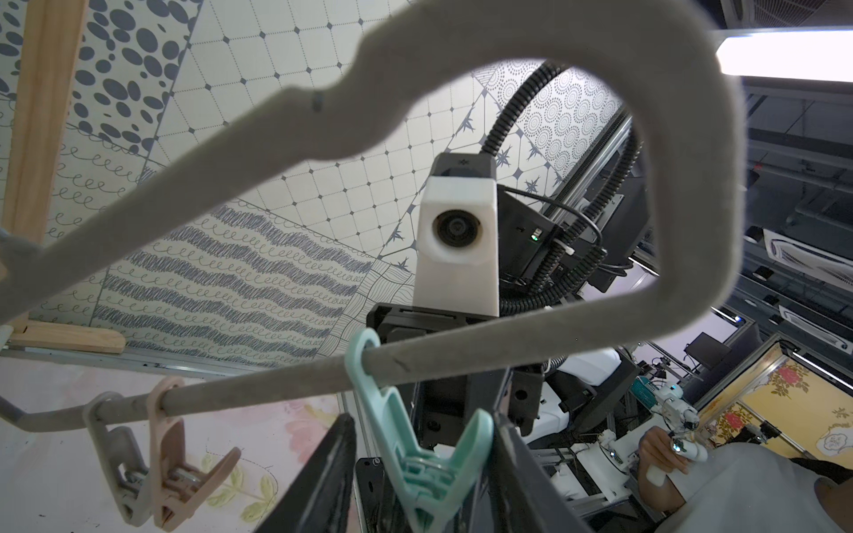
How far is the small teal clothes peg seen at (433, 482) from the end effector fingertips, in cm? The fingertips are 1.6cm from the small teal clothes peg seen at (433, 482).
